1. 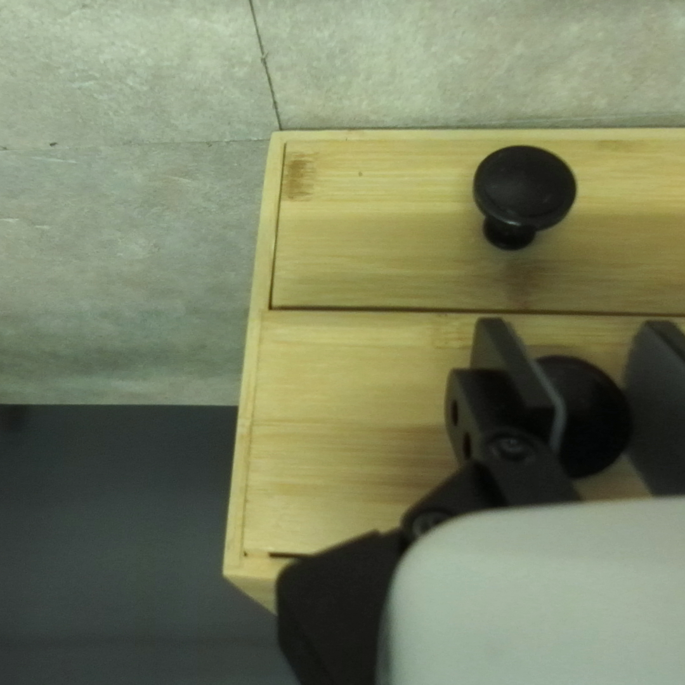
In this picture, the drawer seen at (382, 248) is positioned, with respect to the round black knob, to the left.
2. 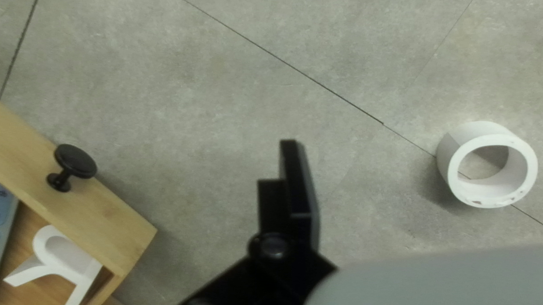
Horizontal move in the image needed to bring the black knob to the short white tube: right.
